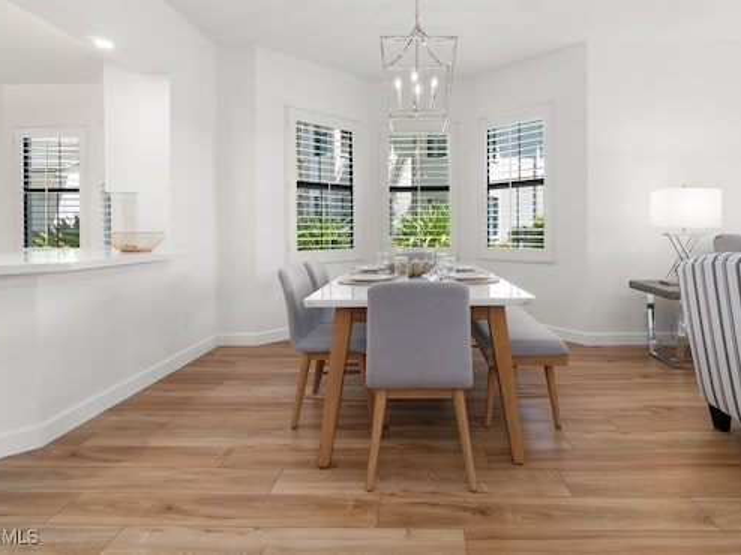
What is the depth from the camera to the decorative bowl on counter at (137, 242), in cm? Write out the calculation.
Opposite edges: (110, 240), (163, 240)
True size parallel to the image plane ~ 36.3 cm
Size in the image = 163 - 110 = 53 px
Focal length ~ 450 px
Distance from the camera = focal length * true size / size in the image = 450 * 36.3 / 53 = 308.2 cm
